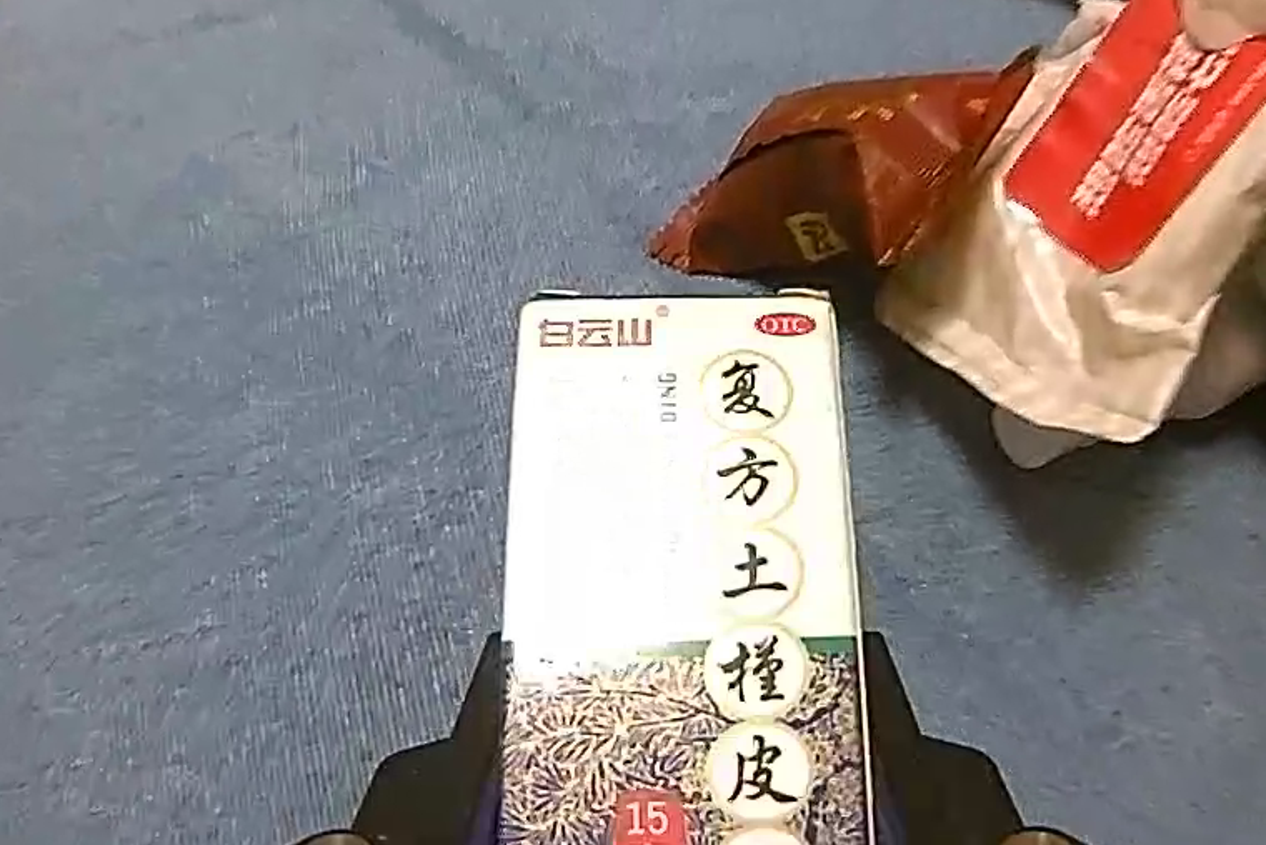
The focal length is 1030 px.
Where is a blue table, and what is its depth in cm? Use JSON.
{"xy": [229, 220], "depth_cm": 21.8}
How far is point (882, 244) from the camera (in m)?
0.171
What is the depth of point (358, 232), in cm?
21.6
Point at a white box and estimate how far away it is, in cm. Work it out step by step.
Location: (683, 622)
Endpoints: (506, 667), (862, 662)
Size in pixels = sqrt((862 - 506)^2 + (667 - 662)^2) = 356 px
Real size: about 3.4 cm
Depth = focal length * real size / size in pixels = 1030 * 3.4 / 356 = 9.8 cm
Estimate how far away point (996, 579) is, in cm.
17.6
